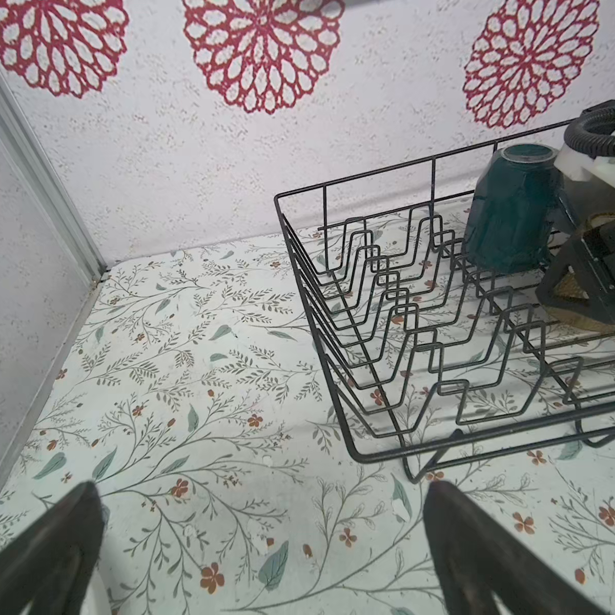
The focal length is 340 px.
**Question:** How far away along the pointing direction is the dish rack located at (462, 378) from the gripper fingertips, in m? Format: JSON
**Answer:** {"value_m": 0.204}

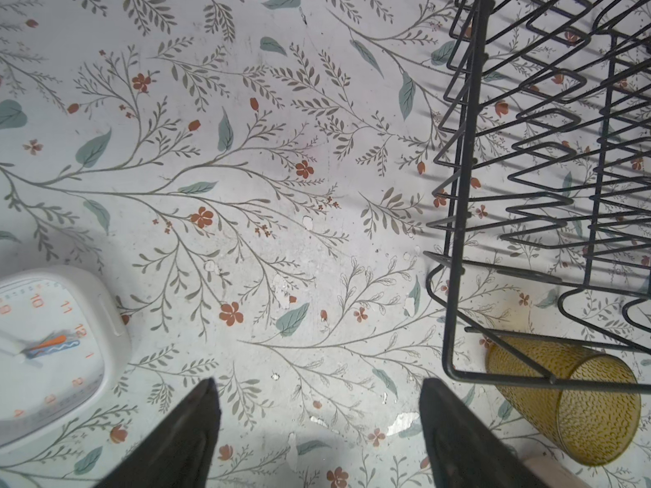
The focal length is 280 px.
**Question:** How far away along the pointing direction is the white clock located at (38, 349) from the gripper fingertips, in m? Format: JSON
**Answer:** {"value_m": 0.062}

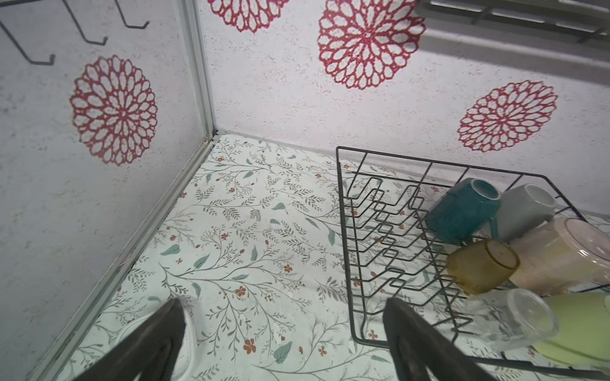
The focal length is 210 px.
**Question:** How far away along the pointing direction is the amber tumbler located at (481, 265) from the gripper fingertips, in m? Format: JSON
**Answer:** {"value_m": 0.192}

